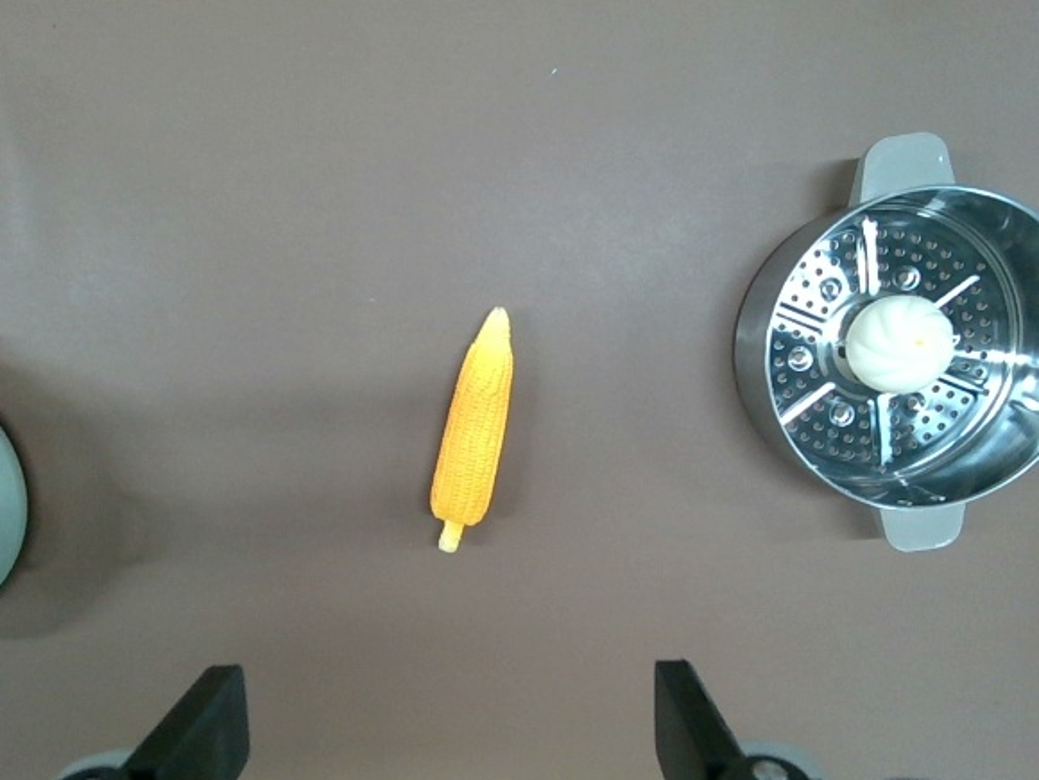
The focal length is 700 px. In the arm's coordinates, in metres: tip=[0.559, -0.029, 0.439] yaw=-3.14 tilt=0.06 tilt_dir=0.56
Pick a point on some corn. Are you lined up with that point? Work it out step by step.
Corn: pixel (477, 418)
Going straight down, the gripper lands at: (509, 413)
Offset right in the image ≈ -0.024 m
Offset up in the image ≈ 0.002 m
Image right, in the arm's axes = (cos(yaw), sin(yaw)) = (cos(-3.14), sin(-3.14)) = (-1.000, -0.002)
Image up, in the arm's axes = (-sin(yaw), cos(yaw)) = (0.002, -1.000)
Move = offset right × image right + offset up × image up = -0.024 × (-1.000, -0.002) + 0.002 × (0.002, -1.000) = (0.024, -0.002) m
Target = tip + move = (0.559, -0.029) + (0.024, -0.002) = (0.583, -0.031) m
Distance to move = √(0.024² + (-0.002)²) = 0.024 m
Lined up (within 0.02 m)? 0.024 ≥ 0.02, so no
